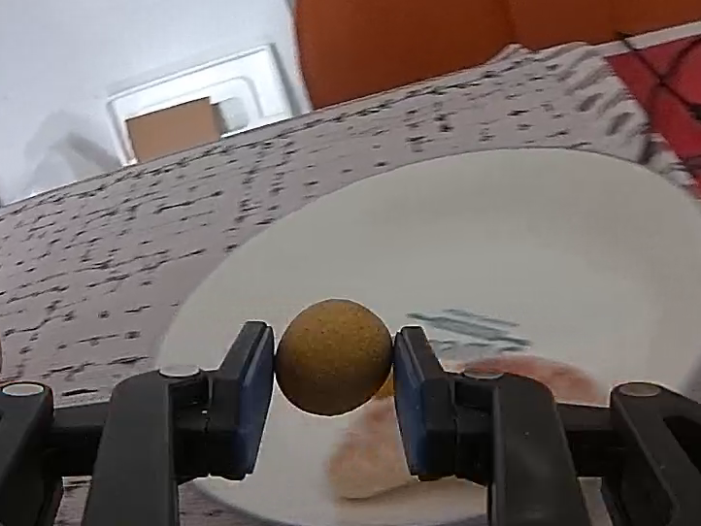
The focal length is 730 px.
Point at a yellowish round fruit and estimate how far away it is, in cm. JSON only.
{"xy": [336, 347], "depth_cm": 12.4}
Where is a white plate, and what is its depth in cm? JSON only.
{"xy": [562, 255], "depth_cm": 27.6}
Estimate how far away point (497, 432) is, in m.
0.081
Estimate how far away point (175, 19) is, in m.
1.736
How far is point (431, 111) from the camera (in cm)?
48.6
